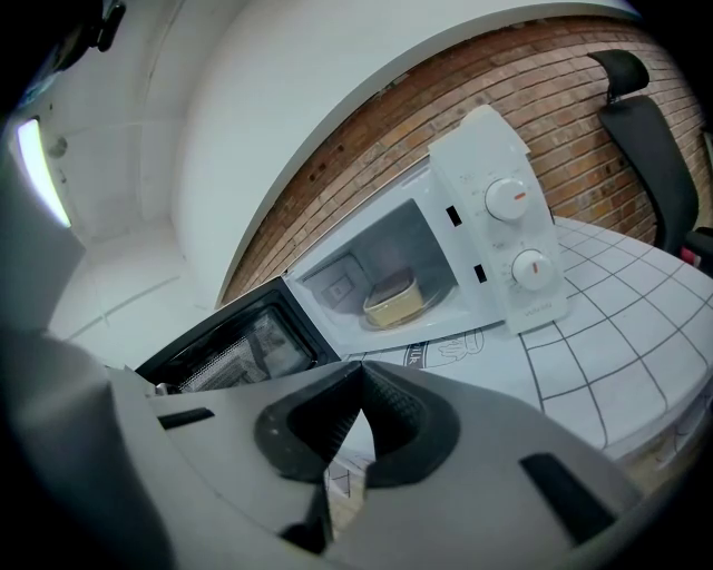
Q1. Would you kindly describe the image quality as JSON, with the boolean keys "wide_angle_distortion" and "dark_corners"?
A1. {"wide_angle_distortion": true, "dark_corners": true}

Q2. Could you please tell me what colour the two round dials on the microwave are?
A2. The two round dials are white, with a small orange-red mark on each.

Q3. Which is closer to the camera if you compare the point at (507, 210) and the microwave seen at (507, 251)?
A3. Between the point at (507, 210) and the microwave seen at (507, 251), the one more in the foreground is the point at (507, 210).

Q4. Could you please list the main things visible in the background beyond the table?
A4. A brick wall and a black chair can be seen in the background, along with white wall and ceiling surfaces.

Q5. Looking at this photo, what's the depth of the point at (273, 179), in m? Round it.
A5. The camera sees the point at (273, 179) at a depth of 0.63 m.

Q6. How far from the camera would you say the point at (316, 150) is, in m? Round it.
A6. The point at (316, 150) lies at roughly 0.64 m from the camera.

